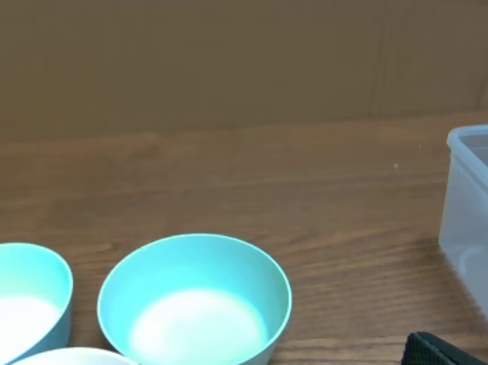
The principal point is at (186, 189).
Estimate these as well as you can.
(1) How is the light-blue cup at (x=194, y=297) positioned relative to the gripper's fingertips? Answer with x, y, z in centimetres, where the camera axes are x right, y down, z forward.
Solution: 0.7, 4.6, 23.7
